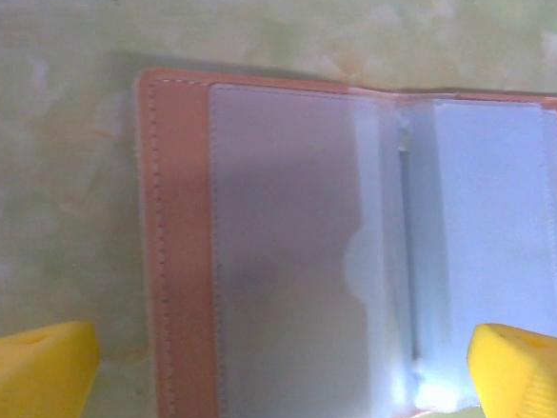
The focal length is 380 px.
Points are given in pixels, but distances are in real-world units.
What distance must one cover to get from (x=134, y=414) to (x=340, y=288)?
0.216ft

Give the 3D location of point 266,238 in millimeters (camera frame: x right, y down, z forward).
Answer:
(-3, 8, 102)

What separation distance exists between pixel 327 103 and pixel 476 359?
0.08 metres

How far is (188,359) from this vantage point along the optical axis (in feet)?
0.32

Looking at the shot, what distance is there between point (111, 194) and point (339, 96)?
0.232ft

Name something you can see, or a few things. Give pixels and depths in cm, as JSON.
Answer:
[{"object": "open card holder", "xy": [288, 260], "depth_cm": 10.4}, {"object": "bench", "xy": [50, 116], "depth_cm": 9.5}]

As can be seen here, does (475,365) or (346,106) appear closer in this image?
(475,365)

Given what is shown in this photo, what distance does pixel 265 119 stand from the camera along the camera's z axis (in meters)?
0.10

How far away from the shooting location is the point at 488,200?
0.13 metres

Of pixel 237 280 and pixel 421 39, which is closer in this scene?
pixel 237 280

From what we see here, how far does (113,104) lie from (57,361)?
0.06 meters

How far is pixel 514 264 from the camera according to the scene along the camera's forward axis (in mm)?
130

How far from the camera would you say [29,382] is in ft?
0.23

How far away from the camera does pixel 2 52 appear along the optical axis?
92mm

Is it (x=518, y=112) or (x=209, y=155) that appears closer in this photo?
(x=209, y=155)

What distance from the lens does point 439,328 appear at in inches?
4.73

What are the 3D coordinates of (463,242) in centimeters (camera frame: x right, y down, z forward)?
(6.1, 1.1, 12.4)

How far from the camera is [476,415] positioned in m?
0.13
